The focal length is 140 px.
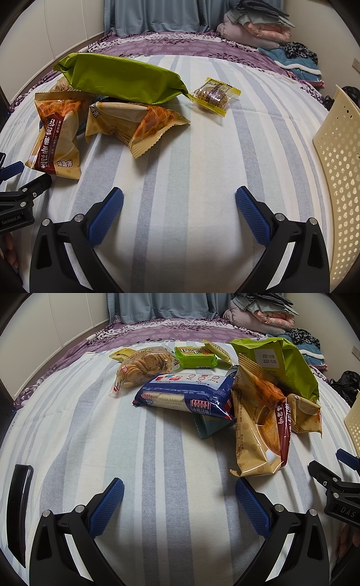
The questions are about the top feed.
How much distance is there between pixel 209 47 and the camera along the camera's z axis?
2.189ft

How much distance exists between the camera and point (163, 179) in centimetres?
11.8

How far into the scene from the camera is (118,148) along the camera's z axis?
13.7cm

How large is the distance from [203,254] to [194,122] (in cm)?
13.4

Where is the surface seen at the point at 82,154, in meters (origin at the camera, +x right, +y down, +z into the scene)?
(-0.113, 0.007, 0.132)

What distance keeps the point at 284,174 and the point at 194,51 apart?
0.708 metres

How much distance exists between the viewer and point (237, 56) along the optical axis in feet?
2.052

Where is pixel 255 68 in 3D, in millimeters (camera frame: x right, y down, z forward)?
(391, -412, 545)

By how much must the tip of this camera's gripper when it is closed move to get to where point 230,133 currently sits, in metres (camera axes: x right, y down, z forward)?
(0.057, -0.055, 0.021)

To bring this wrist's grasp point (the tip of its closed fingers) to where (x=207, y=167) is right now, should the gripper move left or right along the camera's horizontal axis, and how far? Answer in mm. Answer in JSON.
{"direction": "right", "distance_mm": 25}

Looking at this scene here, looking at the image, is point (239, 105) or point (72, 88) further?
point (239, 105)

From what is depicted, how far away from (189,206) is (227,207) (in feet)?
0.104

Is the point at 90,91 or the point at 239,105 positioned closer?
the point at 90,91

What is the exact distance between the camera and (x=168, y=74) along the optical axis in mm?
112

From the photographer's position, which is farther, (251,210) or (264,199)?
(264,199)

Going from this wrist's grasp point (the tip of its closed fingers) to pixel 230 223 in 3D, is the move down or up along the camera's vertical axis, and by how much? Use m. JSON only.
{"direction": "down", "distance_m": 0.023}

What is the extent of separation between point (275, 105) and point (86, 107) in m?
0.280

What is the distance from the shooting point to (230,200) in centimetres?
10.6

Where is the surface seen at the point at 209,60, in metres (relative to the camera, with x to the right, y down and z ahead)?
(0.084, -0.249, 0.333)

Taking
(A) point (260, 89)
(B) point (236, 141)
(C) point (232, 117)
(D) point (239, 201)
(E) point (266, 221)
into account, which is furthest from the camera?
(A) point (260, 89)

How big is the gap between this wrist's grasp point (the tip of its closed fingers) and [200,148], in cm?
4.2

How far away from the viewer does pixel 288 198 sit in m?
0.102

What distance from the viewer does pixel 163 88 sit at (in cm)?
12.1

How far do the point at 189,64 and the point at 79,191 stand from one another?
1.110ft

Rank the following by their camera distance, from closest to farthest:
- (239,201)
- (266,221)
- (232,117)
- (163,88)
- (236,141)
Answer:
(266,221) < (239,201) < (163,88) < (236,141) < (232,117)

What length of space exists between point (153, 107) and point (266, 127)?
0.147 meters

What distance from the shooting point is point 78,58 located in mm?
101
